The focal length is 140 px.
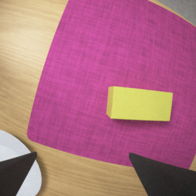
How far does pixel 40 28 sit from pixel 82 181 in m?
0.366

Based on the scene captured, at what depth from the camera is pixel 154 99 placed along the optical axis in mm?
249

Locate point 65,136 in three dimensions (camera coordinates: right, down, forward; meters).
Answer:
(-0.069, 0.082, 0.286)

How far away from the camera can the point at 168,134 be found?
313 mm

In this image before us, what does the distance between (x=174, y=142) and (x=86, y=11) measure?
0.381 meters

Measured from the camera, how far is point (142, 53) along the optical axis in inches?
11.61

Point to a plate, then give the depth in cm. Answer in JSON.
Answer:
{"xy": [2, 149], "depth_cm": 26.7}

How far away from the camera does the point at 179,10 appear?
111.9 cm

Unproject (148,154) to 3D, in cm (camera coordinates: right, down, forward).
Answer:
(12.3, 13.4, 31.0)

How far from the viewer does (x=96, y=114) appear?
0.290m

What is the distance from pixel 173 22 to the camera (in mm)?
301

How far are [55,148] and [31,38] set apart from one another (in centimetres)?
24.7

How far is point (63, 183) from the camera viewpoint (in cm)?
29.2

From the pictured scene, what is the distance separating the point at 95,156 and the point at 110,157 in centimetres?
3.3

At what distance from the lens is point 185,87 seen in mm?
312

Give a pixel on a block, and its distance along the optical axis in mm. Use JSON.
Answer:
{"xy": [138, 104], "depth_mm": 246}
